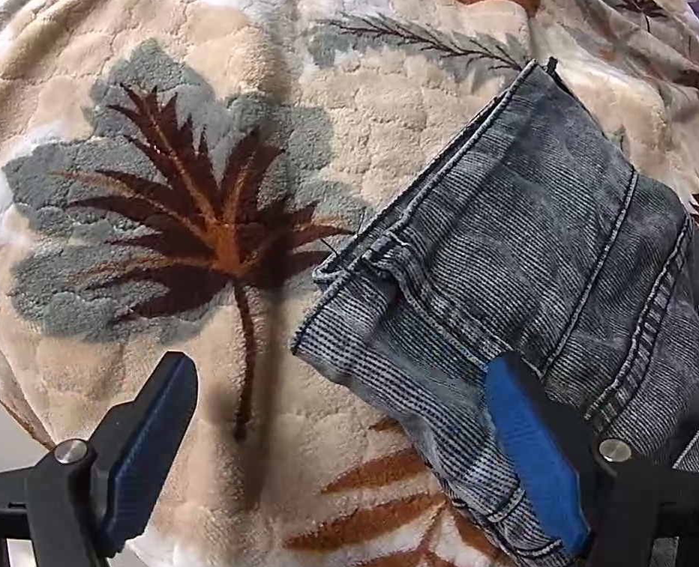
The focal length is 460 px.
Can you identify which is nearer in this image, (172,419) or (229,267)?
(172,419)

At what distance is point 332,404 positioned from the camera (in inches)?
5.60

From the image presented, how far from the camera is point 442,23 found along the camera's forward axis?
244 millimetres

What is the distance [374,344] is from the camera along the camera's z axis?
0.388 ft

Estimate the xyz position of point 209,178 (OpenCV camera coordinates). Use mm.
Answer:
(-49, -36, 154)

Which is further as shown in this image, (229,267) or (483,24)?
(483,24)

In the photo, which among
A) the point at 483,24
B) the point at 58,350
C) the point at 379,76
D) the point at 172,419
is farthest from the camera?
the point at 483,24

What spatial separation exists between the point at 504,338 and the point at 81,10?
0.229 metres

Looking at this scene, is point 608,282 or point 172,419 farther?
point 608,282

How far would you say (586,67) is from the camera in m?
0.274

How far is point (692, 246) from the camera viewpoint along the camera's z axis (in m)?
0.177

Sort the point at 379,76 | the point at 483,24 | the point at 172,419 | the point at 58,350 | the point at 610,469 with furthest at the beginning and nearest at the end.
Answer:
the point at 483,24, the point at 379,76, the point at 58,350, the point at 172,419, the point at 610,469

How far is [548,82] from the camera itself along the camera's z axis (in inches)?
7.07

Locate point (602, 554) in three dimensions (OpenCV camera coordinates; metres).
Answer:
(0.038, 0.042, 0.052)

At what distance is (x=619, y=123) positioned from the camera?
0.833 feet

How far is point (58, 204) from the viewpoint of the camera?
142 millimetres

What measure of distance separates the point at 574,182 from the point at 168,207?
0.150 m

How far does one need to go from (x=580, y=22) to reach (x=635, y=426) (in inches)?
13.58

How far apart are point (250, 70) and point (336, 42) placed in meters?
0.059

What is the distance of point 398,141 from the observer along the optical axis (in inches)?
7.44

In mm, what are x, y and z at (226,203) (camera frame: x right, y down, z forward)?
(-43, -27, 153)

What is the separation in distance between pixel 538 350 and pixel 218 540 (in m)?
0.115

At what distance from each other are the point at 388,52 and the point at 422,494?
0.658 feet
